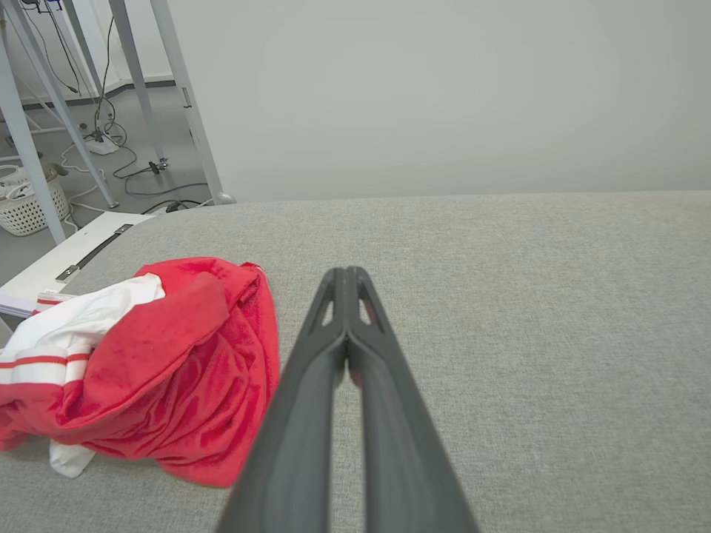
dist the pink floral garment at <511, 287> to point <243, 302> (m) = not visible
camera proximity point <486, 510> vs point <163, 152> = point <486, 510>
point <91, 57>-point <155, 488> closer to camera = point <155, 488>
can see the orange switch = no
